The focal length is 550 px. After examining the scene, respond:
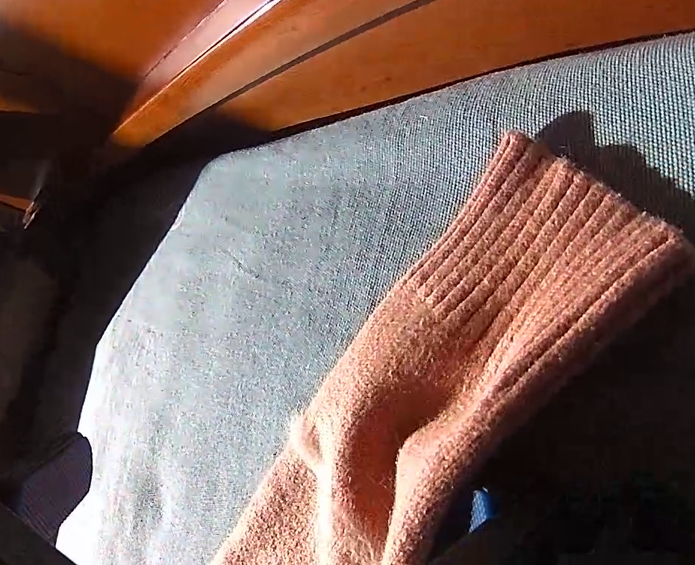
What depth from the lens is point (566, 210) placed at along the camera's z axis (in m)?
0.113

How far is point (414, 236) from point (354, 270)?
27mm

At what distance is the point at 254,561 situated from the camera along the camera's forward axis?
0.546ft

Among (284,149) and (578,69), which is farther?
(284,149)

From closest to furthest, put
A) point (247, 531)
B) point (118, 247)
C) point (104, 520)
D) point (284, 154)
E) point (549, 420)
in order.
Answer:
point (549, 420)
point (247, 531)
point (284, 154)
point (104, 520)
point (118, 247)

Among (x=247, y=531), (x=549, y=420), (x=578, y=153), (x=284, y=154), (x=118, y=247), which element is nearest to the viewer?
(x=549, y=420)

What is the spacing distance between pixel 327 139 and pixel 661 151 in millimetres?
138

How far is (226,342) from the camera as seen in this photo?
23.6 cm

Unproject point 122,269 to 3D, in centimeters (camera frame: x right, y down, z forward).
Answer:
(-17.1, -1.1, 40.4)

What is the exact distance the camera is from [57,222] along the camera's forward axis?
2.309 feet

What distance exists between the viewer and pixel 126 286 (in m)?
0.387

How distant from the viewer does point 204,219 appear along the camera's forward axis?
0.295 m

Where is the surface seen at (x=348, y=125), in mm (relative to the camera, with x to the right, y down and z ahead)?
(2, -60, 208)

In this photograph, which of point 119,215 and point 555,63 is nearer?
point 555,63

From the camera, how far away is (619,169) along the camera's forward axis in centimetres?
11.4

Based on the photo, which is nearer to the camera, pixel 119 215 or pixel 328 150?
pixel 328 150

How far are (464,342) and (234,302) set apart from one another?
0.145 metres

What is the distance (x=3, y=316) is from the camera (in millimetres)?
623

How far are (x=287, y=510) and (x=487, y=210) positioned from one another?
0.352 feet

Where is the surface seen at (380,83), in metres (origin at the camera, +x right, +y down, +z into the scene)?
(0.013, -0.068, 0.184)

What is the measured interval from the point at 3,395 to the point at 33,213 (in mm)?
272

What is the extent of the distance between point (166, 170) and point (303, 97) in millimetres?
205

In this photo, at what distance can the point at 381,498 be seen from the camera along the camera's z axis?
0.120 meters
